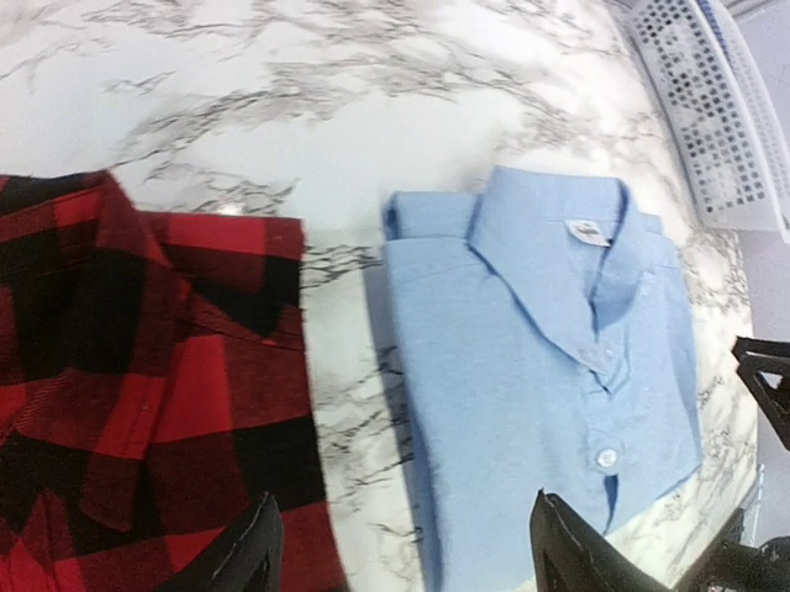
Operator: Would shifting the gripper to the left, as the camera sees it, shrink its sideways misalignment with the collar at (525, 252)?
Robot: no
Operator: If the image were rotated by four quarter turns, would the collar at (525, 252) sit on the left or right?
Robot: right
Operator: If the plaid shirt at (154, 397) were pushed a little toward the right edge of the frame, would it get farther from the centre?
Robot: no
